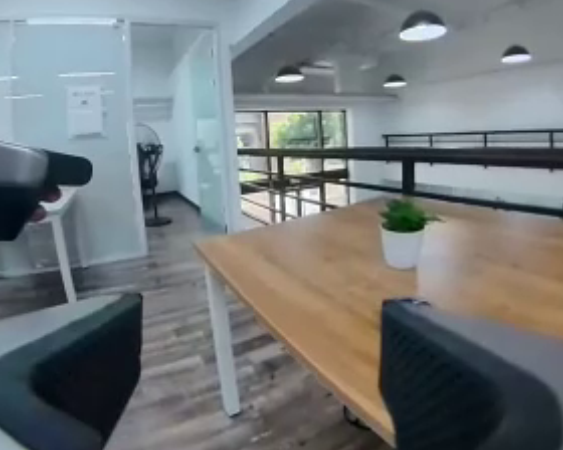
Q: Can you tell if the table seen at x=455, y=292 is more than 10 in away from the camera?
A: yes
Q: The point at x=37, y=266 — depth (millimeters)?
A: 2482 mm, roughly.
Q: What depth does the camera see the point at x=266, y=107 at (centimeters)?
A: The point at x=266, y=107 sits about 585.0 cm away.
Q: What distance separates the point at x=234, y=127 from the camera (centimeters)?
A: I'd say 312.9 cm.
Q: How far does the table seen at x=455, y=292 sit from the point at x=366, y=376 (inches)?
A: 12.0 in or so.
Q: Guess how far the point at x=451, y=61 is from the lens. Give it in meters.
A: It's about 5.536 m away.
